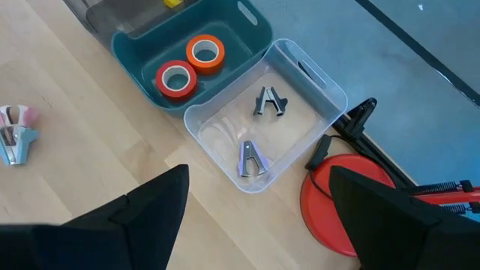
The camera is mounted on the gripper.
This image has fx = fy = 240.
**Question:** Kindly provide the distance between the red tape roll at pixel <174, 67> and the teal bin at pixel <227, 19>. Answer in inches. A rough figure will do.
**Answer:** 5 inches

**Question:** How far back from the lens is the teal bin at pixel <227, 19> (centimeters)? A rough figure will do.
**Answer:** 41 centimeters

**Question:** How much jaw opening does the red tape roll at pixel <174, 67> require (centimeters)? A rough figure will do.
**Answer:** 6 centimeters

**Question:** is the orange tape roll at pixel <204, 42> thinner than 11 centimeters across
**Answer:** Yes

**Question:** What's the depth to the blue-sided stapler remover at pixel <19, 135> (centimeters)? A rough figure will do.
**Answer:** 34 centimeters

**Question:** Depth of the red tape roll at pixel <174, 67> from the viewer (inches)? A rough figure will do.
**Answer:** 15 inches

